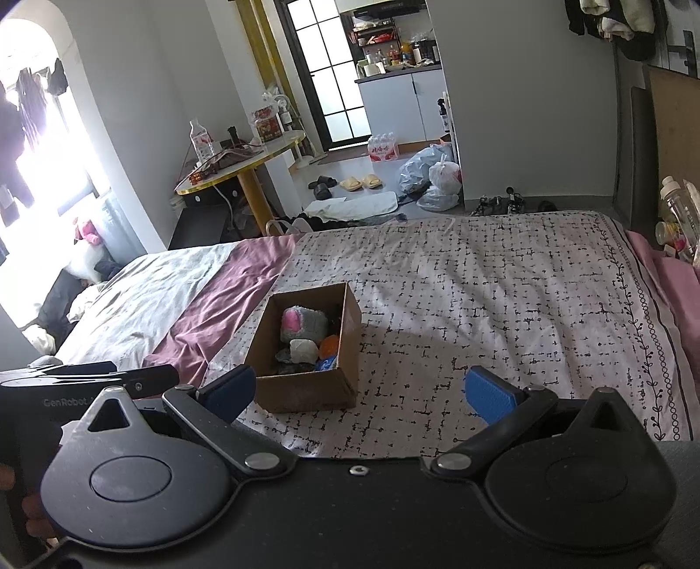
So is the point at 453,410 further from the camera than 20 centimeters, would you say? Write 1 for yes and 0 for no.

1

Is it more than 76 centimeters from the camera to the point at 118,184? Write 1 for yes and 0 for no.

1

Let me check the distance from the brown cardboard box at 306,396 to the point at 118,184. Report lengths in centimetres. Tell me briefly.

~176 centimeters

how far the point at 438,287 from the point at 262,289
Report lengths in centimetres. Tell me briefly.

Close to 44 centimeters.

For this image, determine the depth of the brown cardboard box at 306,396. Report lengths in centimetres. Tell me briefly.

Around 44 centimeters.

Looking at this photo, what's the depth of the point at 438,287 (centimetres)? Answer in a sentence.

The point at 438,287 sits about 63 centimeters away.

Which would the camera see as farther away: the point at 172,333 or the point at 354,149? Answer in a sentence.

It would be the point at 354,149.

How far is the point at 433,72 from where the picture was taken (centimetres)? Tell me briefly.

Approximately 216 centimeters.

